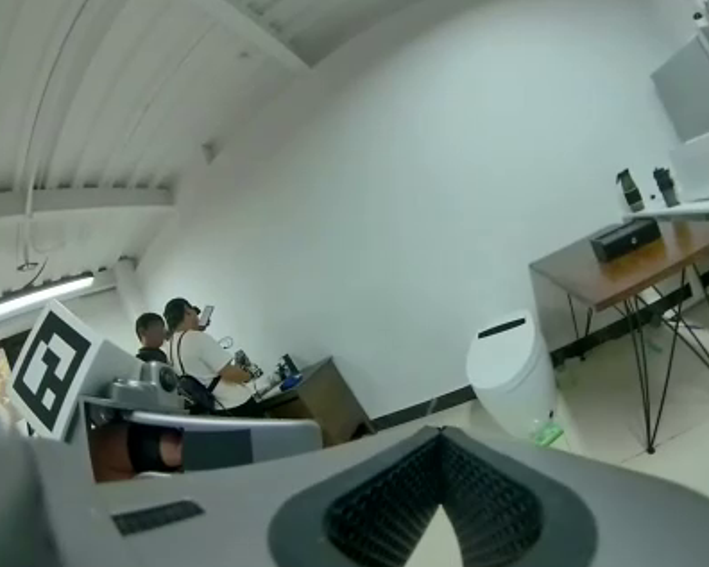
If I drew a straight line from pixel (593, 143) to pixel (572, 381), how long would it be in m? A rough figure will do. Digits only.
1.4
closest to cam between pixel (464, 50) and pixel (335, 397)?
pixel (464, 50)
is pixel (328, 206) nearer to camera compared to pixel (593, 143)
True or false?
false
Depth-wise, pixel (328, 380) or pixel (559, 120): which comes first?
pixel (559, 120)
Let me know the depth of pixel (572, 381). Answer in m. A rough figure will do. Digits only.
1.1
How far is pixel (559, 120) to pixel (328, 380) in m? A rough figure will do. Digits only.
2.3
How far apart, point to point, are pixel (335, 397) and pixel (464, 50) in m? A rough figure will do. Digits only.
2.5
